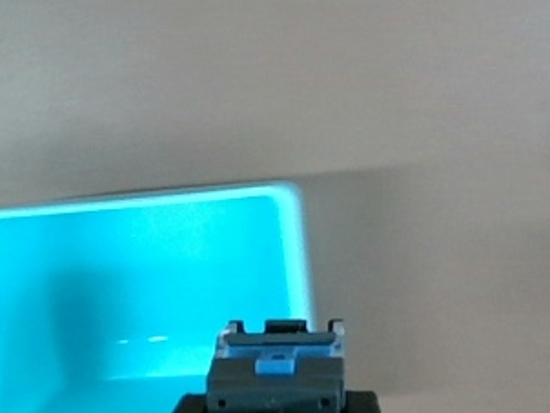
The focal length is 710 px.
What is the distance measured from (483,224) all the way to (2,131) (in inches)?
9.19

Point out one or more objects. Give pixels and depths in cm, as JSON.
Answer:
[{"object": "cyan box", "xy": [8, 322], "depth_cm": 32.8}]

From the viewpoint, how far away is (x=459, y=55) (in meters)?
0.311

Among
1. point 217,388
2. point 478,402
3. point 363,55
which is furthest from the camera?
point 478,402

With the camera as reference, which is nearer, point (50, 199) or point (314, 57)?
point (314, 57)

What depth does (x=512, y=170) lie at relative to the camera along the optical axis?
0.317 metres

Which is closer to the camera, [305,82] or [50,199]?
[305,82]

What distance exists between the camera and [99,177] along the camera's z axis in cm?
34.5

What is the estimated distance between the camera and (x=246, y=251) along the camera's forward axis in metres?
0.341

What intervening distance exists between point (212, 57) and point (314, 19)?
0.050m

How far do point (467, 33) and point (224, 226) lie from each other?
144 mm

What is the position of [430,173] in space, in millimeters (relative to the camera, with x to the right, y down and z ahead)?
(72, -15, 322)

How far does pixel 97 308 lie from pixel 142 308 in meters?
0.023

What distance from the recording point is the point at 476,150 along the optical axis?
0.317m

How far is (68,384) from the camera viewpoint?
36.2cm

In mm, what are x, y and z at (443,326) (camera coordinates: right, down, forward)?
(80, 57, 335)

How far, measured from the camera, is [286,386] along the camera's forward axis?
0.149 meters

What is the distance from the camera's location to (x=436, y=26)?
0.310 m
